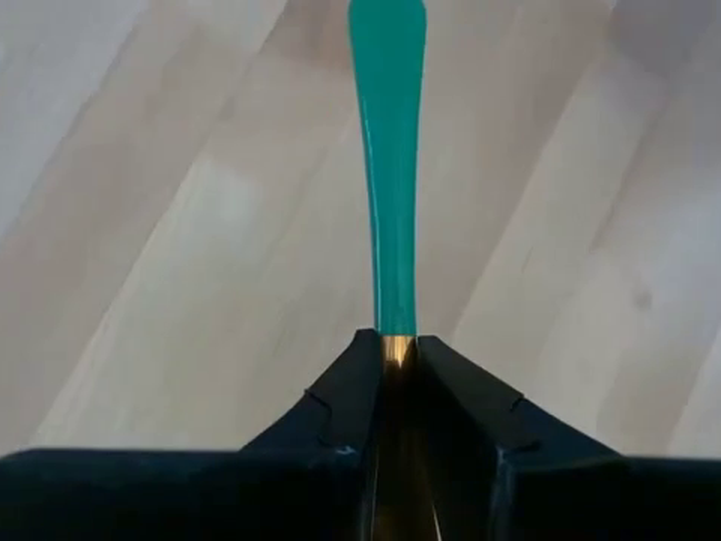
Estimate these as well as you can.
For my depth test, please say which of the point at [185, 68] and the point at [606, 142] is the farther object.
The point at [606, 142] is more distant.
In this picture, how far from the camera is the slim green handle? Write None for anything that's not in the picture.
Somewhere near 119 millimetres.
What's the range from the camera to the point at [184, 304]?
Close to 200 millimetres.
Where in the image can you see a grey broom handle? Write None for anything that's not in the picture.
None
